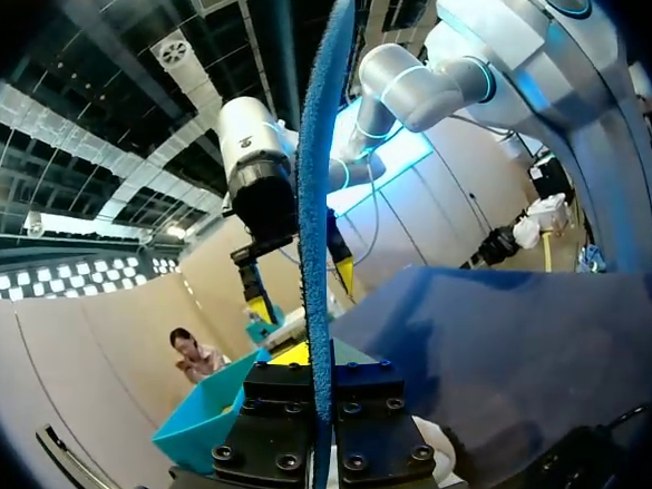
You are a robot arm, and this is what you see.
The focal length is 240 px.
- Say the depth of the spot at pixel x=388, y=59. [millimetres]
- 320 millimetres.
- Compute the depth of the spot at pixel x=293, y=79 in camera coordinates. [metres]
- 4.618 metres.
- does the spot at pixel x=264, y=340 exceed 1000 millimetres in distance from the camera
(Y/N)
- Y.
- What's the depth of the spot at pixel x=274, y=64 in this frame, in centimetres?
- 420.9 centimetres.
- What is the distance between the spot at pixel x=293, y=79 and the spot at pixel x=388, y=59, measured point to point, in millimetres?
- 5692 millimetres.
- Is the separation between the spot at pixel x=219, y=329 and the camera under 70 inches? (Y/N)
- N.
